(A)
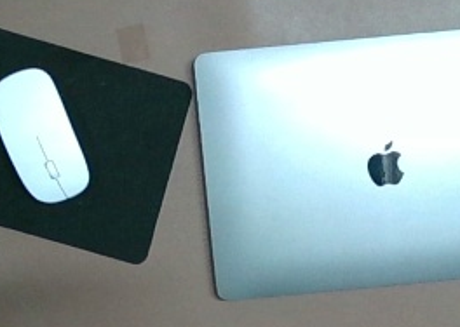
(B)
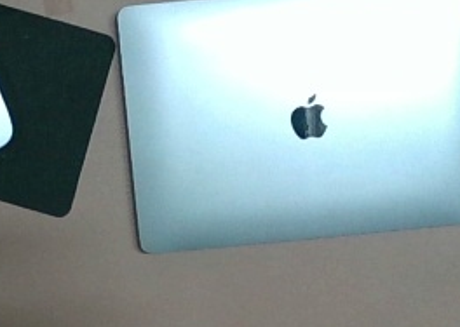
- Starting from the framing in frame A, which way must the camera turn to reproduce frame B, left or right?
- right
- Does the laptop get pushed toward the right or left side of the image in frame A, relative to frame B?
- right
